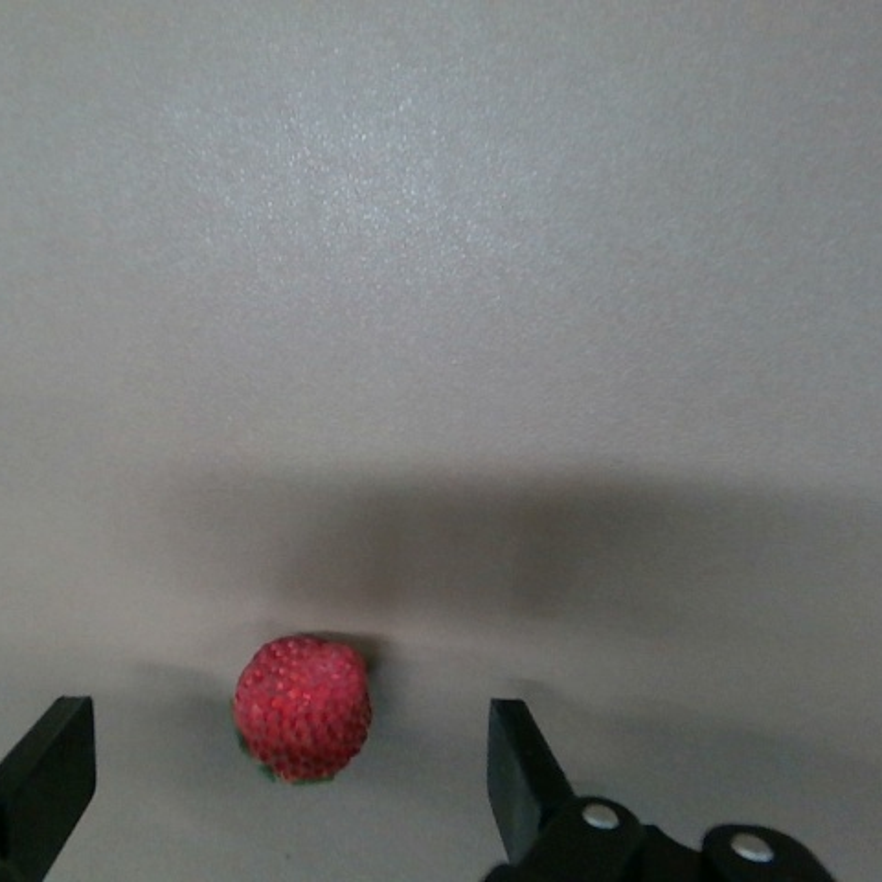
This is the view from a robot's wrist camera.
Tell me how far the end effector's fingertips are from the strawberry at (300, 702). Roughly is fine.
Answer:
Around 0.02 meters to the strawberry at (300, 702).
